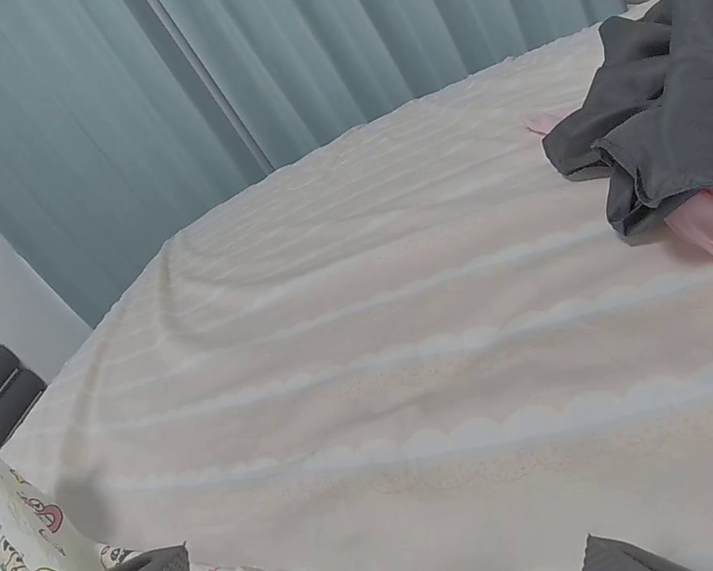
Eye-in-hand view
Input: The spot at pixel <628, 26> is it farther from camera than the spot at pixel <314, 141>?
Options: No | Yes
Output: No
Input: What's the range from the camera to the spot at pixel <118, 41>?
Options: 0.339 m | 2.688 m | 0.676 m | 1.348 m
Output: 1.348 m
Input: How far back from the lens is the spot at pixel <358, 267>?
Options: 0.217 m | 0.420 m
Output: 0.420 m
